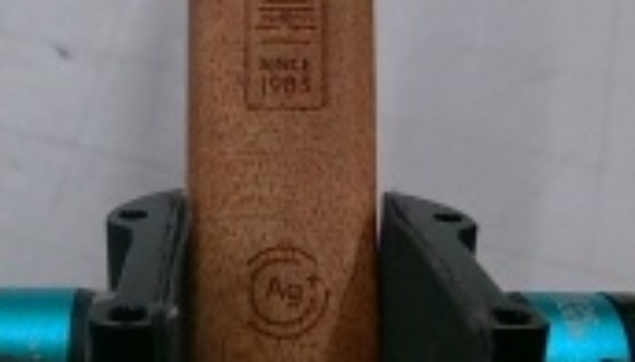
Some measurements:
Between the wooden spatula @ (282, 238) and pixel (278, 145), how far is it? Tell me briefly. About 1.1 cm.
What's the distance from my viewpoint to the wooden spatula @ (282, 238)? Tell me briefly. Approximately 9.4 cm.
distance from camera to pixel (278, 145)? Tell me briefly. 9.5 cm from the camera.
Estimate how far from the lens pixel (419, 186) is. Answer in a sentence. It's about 15.2 cm away.
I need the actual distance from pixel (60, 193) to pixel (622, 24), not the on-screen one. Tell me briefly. About 11.5 cm apart.
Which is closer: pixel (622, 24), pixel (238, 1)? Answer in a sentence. Pixel (238, 1) sits closer.
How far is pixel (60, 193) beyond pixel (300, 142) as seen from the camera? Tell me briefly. Close to 4.8 cm.
